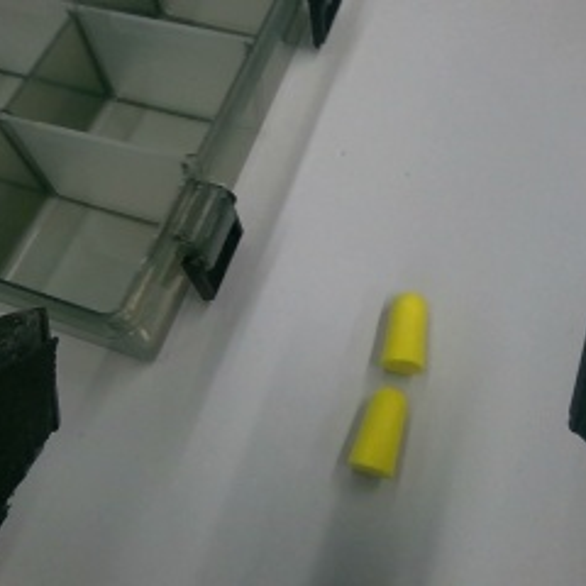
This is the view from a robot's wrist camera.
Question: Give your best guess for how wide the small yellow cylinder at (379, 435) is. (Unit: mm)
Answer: 11

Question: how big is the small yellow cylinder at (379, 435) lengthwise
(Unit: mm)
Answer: 25

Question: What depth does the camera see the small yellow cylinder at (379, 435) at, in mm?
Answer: 146

